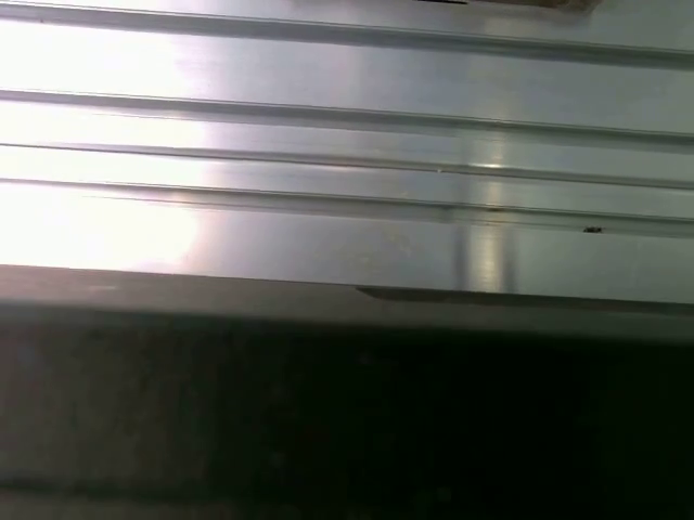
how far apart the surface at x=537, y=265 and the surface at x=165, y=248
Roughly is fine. 7 inches
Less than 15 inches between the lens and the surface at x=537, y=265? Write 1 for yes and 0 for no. 1
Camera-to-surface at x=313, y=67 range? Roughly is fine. 8 inches
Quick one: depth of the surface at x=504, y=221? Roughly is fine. 8 inches
